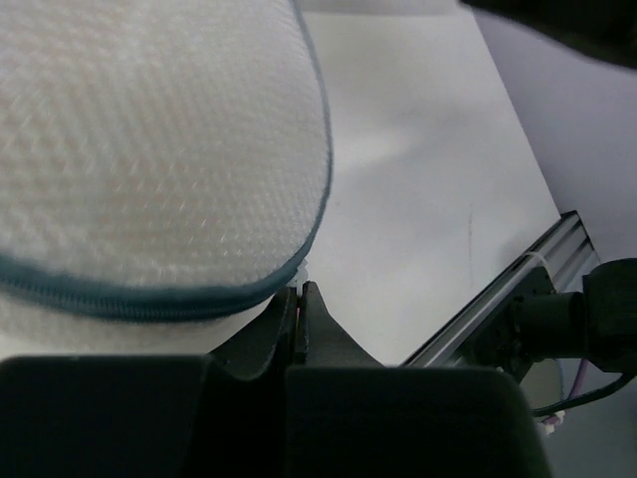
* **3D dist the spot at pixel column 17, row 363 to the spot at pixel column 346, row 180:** 30 centimetres.
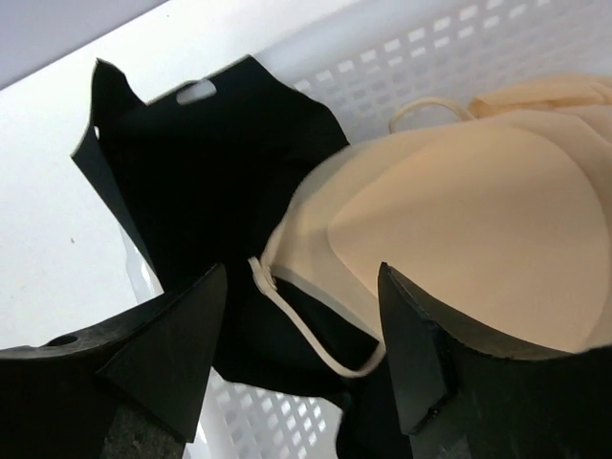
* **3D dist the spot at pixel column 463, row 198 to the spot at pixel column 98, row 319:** 31 centimetres.
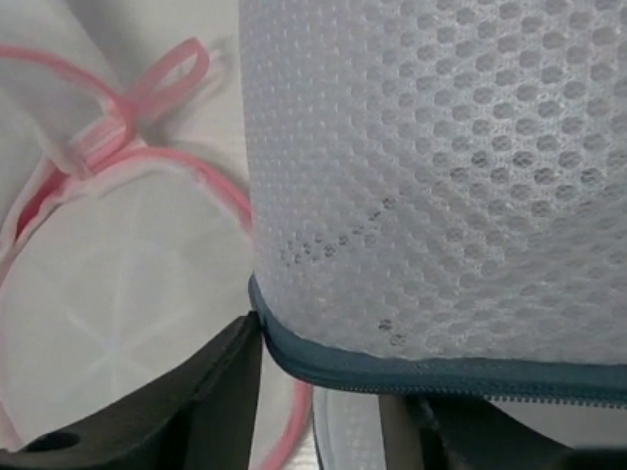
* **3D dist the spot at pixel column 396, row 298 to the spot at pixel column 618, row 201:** 4 centimetres.
